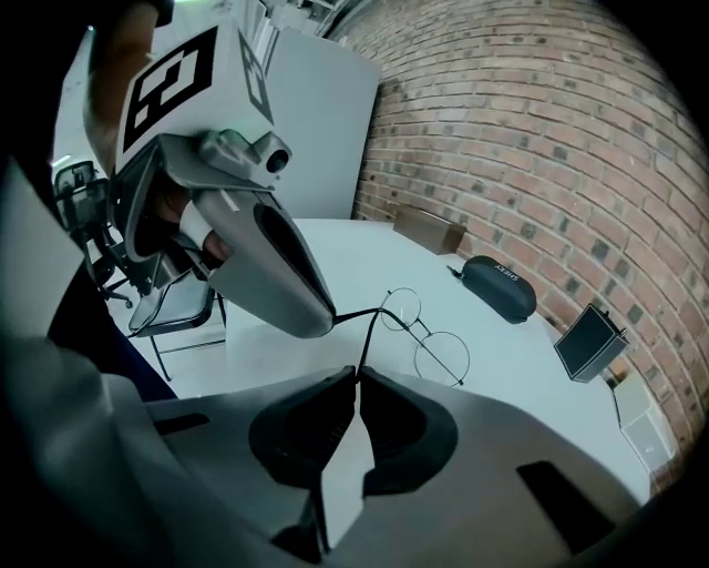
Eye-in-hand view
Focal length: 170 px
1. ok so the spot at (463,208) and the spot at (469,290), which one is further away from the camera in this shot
The more distant is the spot at (463,208).
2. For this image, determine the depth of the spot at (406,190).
It's 0.631 meters away.
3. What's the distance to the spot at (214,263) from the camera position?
Its depth is about 0.066 meters.
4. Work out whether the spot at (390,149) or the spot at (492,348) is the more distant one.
The spot at (390,149) sits farther back.
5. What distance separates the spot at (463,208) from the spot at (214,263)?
Straight line: 0.617 meters.
